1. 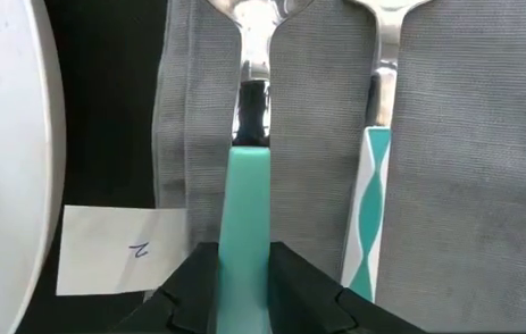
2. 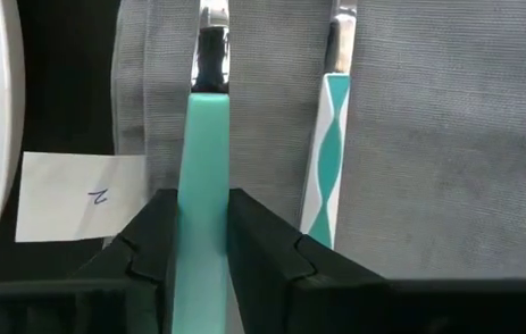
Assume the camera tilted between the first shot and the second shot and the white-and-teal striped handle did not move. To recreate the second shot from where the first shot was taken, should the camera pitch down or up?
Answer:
down
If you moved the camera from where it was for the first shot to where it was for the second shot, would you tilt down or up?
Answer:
down
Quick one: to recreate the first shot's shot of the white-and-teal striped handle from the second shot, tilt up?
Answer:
yes
